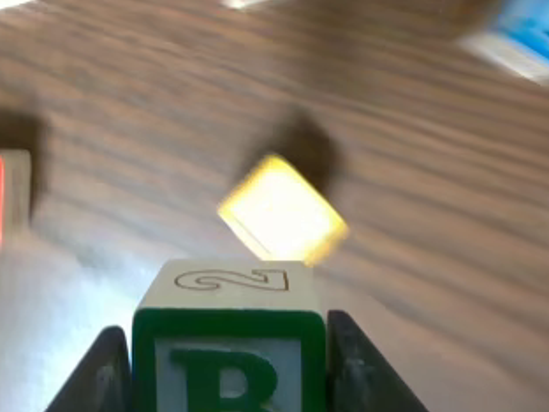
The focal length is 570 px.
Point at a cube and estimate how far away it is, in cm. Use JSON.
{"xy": [229, 328], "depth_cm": 8.4}
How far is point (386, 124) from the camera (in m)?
0.22
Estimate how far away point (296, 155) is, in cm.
22.6
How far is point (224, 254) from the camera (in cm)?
23.1
